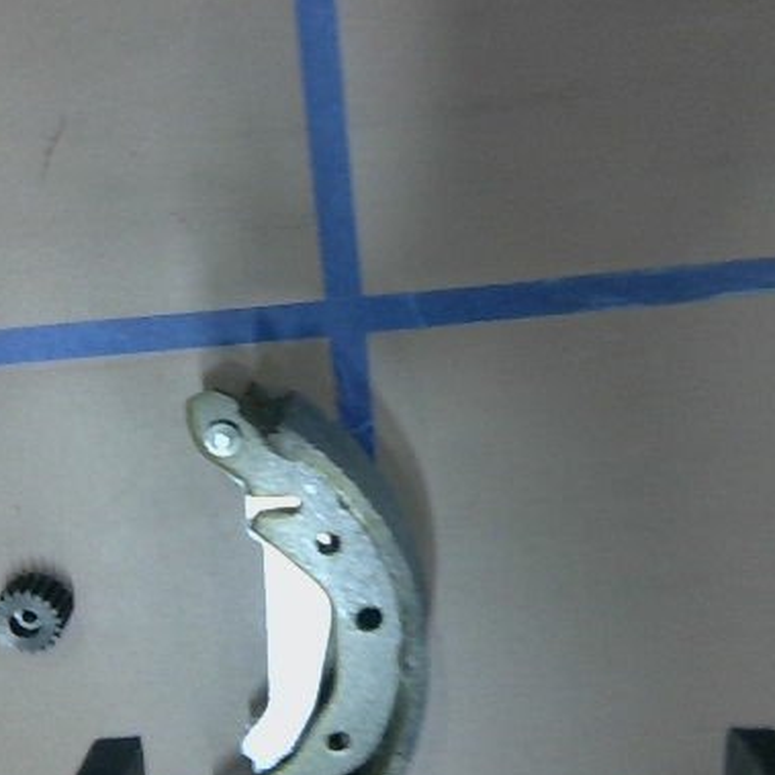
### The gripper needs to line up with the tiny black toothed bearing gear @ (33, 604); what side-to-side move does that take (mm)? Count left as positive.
+105

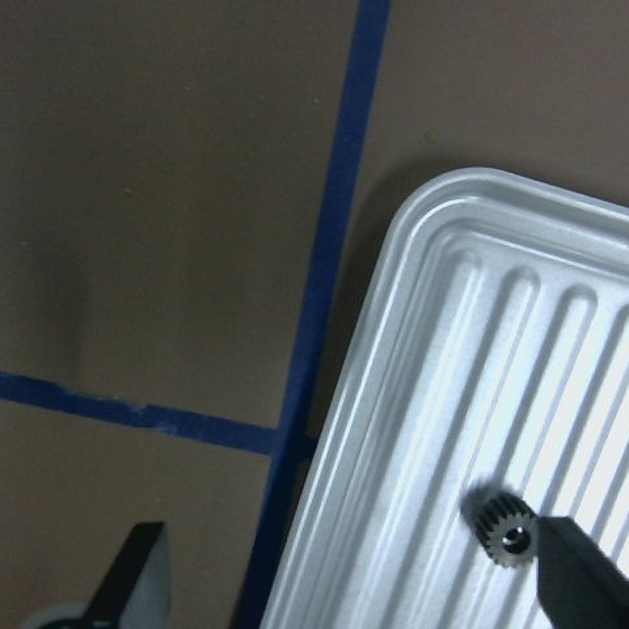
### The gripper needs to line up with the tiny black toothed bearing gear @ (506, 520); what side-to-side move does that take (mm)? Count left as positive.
-56

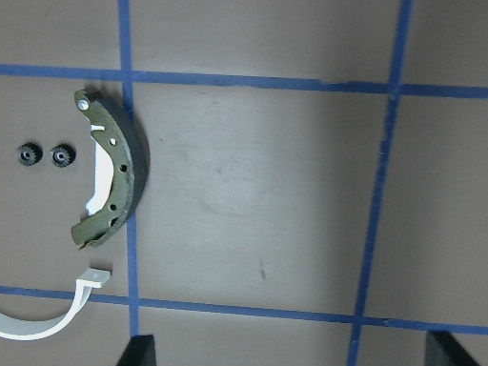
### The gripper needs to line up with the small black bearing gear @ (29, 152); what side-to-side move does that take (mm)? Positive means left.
+243

